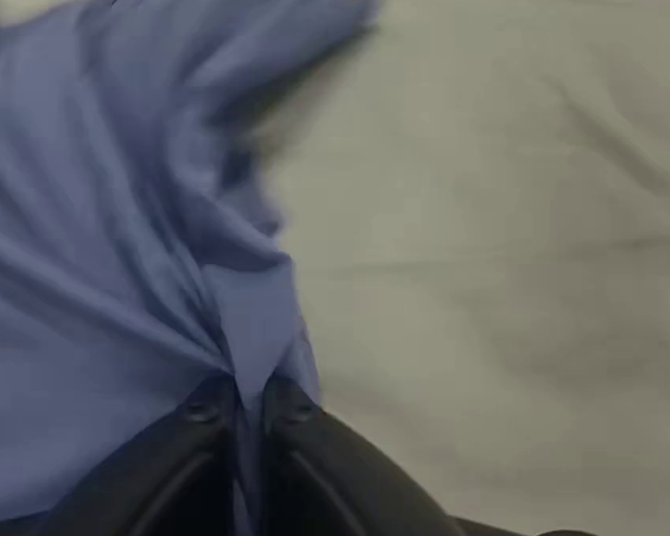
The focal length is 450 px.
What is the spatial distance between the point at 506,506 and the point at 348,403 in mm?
83

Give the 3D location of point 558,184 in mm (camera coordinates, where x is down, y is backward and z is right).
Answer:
(-42, -234, 127)

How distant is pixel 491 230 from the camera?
0.22 m

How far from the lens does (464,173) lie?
0.767 ft

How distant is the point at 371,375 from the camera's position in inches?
7.51

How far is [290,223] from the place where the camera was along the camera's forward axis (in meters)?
0.22

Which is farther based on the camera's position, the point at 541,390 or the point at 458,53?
the point at 458,53

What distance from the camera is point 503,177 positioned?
0.23m

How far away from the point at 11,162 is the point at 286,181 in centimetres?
14.6

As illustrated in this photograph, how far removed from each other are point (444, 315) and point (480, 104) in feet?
0.45

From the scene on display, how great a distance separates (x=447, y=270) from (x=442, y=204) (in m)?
0.04

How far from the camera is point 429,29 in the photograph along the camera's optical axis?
283 mm

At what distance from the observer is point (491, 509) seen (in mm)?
170

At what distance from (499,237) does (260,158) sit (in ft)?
0.43

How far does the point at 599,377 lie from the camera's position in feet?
0.63

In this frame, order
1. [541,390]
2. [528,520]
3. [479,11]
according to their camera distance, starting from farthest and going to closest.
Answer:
[479,11]
[541,390]
[528,520]

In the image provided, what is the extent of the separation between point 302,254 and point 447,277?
0.225ft

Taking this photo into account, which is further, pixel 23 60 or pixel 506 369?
pixel 23 60

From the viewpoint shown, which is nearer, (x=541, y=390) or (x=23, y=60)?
(x=541, y=390)

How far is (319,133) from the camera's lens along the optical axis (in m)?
0.24

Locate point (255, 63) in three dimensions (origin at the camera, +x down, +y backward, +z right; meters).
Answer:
(-0.109, -0.222, -0.041)

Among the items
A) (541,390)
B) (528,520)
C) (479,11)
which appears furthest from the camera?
(479,11)

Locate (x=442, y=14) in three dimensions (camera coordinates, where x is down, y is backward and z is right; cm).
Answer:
(-18.1, -29.3, 8.6)
